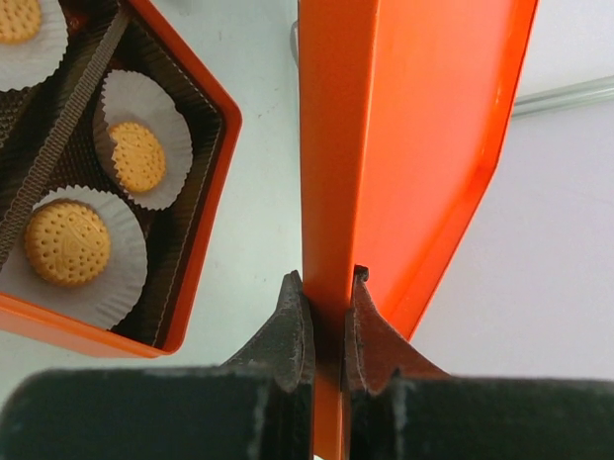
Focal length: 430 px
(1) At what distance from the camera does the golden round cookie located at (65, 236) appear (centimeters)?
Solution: 24.1 centimeters
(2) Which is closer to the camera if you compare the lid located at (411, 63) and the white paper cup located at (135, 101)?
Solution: the lid
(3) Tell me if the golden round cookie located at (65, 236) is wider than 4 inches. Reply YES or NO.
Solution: NO
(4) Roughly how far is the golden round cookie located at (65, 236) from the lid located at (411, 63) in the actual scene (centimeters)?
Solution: 21.0 centimeters
